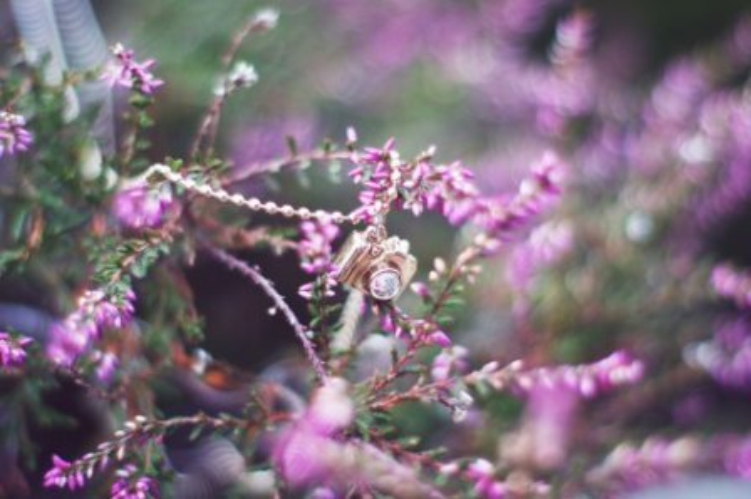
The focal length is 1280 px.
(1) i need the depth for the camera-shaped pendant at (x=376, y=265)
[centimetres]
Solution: 24.3
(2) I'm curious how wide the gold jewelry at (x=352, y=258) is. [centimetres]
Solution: 1.2
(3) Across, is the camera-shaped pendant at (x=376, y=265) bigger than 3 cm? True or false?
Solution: False
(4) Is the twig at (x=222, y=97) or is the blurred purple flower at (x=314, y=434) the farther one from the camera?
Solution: twig
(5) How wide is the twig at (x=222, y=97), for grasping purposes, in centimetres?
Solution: 0.3
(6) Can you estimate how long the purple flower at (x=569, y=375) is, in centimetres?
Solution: 3.3
